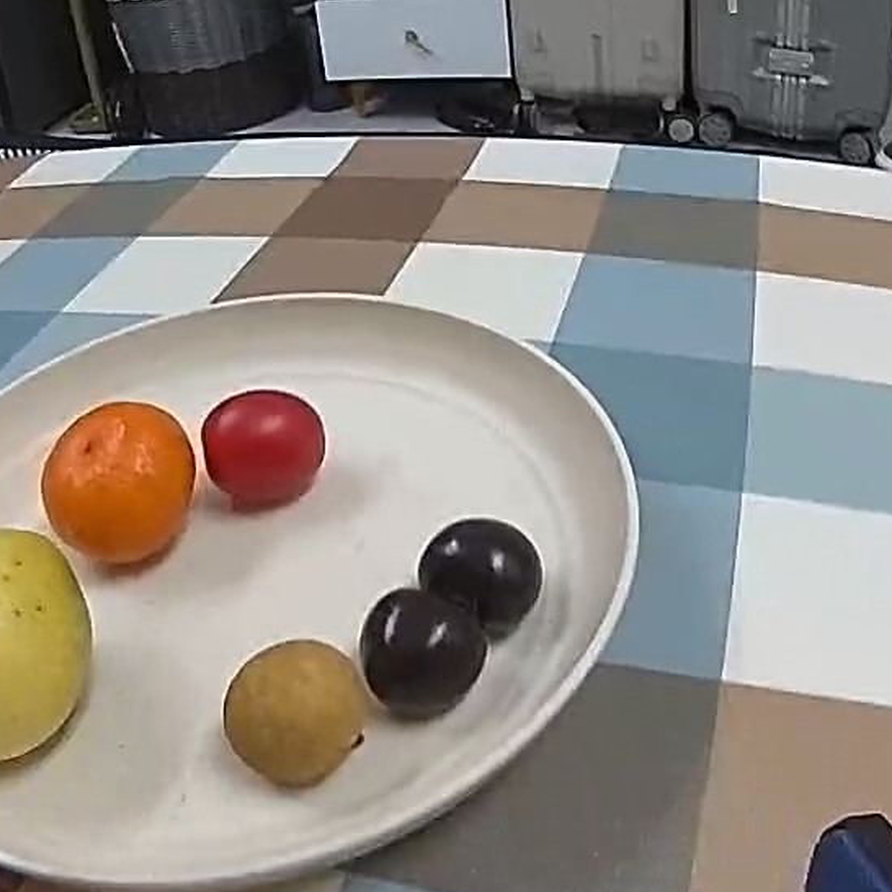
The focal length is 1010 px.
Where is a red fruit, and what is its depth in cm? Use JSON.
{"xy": [265, 443], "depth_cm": 27.2}
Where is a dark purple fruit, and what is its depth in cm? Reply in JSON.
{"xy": [419, 642], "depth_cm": 21.6}
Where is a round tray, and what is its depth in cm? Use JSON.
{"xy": [446, 420], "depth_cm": 29.9}
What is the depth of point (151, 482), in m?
0.257
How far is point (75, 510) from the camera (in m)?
0.256
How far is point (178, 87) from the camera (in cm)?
202.9
